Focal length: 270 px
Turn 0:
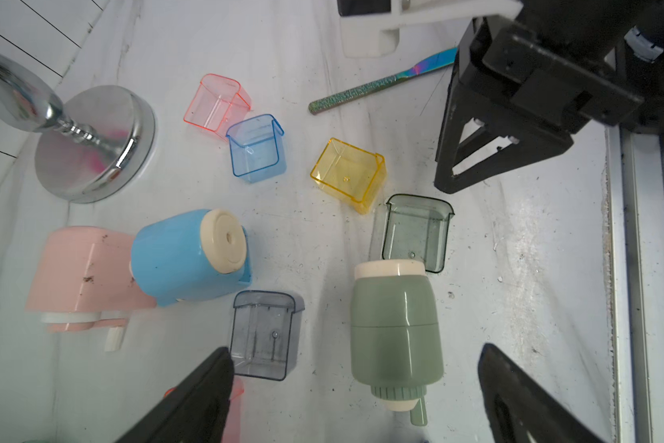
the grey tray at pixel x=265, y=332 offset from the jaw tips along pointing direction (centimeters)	10.5
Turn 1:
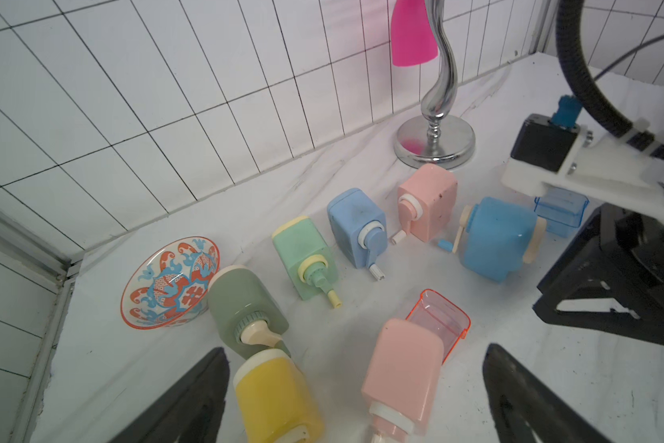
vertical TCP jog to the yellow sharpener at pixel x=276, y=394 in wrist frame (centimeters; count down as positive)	12.9
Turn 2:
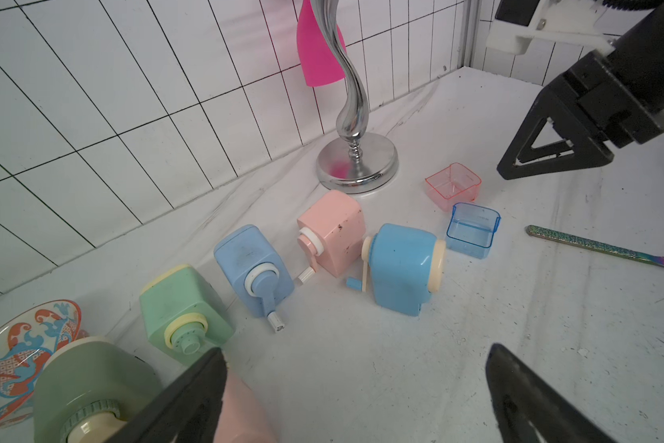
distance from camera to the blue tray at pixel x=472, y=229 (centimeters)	34.9
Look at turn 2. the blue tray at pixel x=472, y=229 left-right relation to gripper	right
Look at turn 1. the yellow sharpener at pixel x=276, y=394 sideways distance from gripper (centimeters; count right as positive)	-5.4
